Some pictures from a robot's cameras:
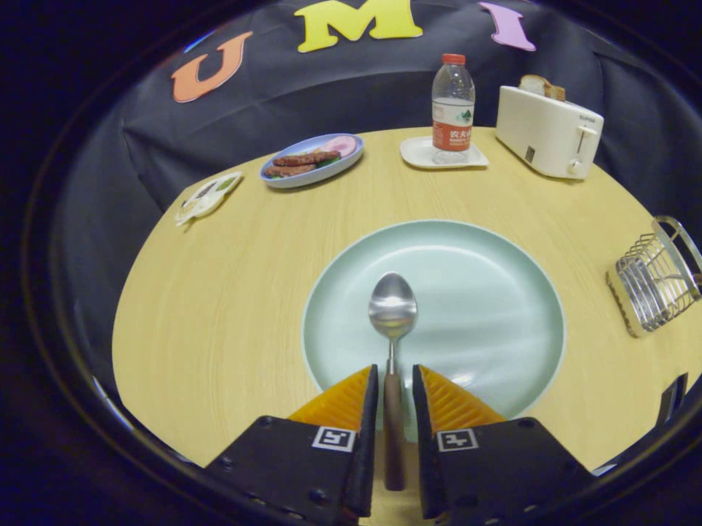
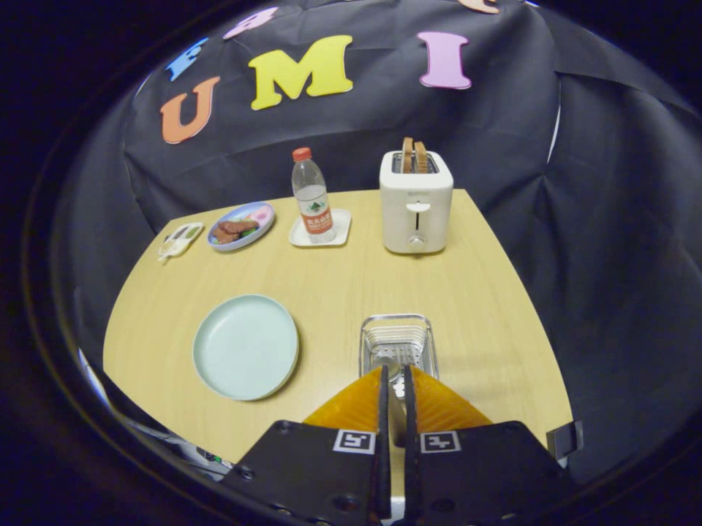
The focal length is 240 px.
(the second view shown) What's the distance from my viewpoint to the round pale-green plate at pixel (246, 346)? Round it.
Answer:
The depth is 34 cm.
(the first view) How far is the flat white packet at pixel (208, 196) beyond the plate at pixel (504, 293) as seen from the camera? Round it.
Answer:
The flat white packet at pixel (208, 196) is 28 cm farther back.
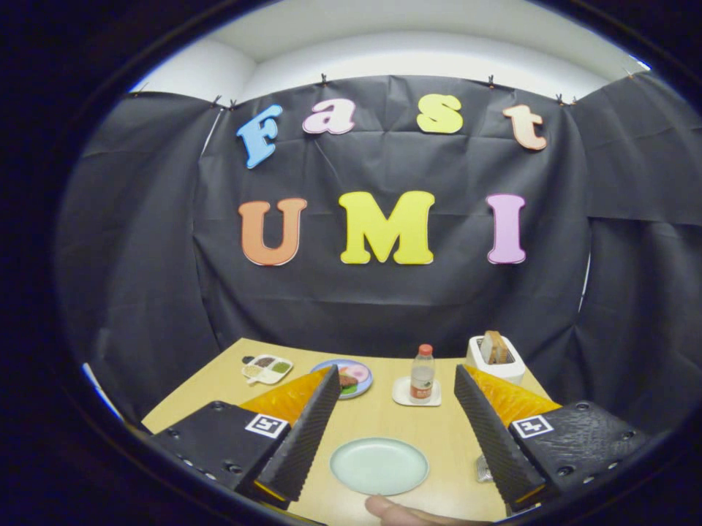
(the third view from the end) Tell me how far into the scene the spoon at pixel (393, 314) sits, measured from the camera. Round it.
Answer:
Somewhere near 18 cm.
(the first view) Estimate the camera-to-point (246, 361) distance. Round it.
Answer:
Looks like 20 cm.
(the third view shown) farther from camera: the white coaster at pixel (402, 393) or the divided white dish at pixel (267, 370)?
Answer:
It would be the divided white dish.
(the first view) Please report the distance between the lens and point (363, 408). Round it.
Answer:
I'd say 10 cm.
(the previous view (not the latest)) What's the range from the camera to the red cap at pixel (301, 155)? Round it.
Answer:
Estimated at 36 cm.
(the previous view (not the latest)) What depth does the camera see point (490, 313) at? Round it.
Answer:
32 cm from the camera.
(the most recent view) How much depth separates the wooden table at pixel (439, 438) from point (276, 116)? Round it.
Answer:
It's 51 cm deeper.
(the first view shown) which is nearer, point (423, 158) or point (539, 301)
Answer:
point (539, 301)
